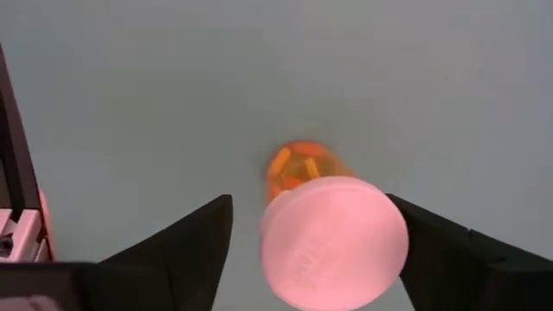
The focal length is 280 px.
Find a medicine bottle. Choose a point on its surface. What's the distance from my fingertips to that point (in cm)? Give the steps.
Where the fingertips would meet: at (304, 204), depth: about 10.9 cm
Medicine bottle: at (333, 238), depth: about 8.0 cm
Forward = object depth - fingertip depth = 8.0 - 10.9 = -2.9 cm
Right of the fingertips: about 0.5 cm
Down from the fingertips: about 0.5 cm
Total distance = sqrt(forward^2 + right^2 + down^2) = sqrt((-2.9)^2 + 0.5^2 + 0.5^2) = 3.0 cm
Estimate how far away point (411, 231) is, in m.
0.083
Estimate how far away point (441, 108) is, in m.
0.145
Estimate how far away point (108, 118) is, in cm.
12.9
